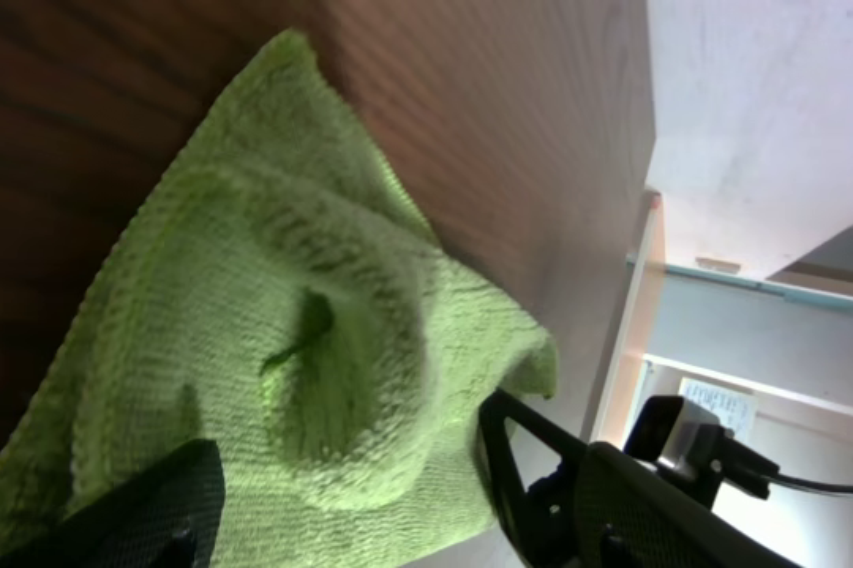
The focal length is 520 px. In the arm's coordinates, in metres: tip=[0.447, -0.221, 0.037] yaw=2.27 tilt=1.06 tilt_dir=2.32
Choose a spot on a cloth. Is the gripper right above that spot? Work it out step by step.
Cloth: at (288, 333)
Going straight down, the gripper lands at: (337, 444)
Offset right in the image: about 0.012 m (measured parallel to the ground, though from here the point appears left of the landing spot)
Offset up in the image: about 0.013 m
Image right, in the arm's axes = (cos(yaw), sin(yaw)) = (cos(2.27), sin(2.27)) = (-0.644, 0.765)
Image up, in the arm's axes = (-sin(yaw), cos(yaw)) = (-0.765, -0.644)
Move = offset right * image right + offset up * image up = 0.012 * (-0.644, 0.765) + 0.013 * (-0.765, -0.644) = (-0.018, 0.001) m
Target = tip + move = (0.447, -0.221) + (-0.018, 0.001) = (0.429, -0.220) m
Length of the move = sqrt((-0.018)^2 + 0.001^2) = 0.018 m
Lined up (within 0.02 m)? 0.018 < 0.02, so yes
